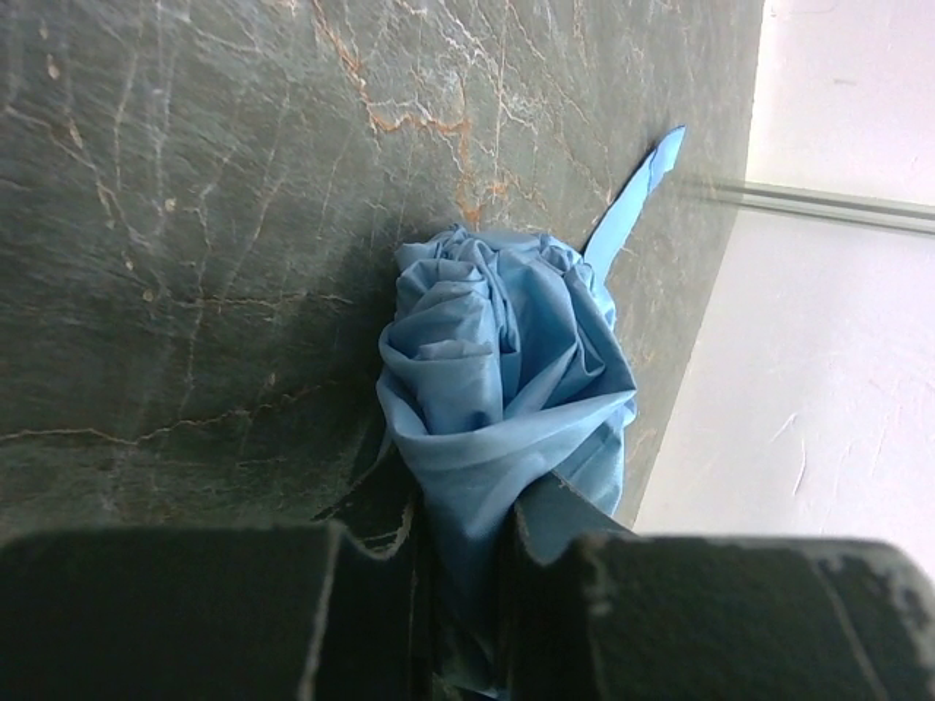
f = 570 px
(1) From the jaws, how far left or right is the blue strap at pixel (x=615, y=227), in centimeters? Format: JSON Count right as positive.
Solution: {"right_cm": 7.5}
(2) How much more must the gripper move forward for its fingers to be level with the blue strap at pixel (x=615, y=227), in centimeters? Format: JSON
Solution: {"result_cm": 16.0}
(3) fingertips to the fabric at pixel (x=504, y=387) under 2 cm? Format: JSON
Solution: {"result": false}
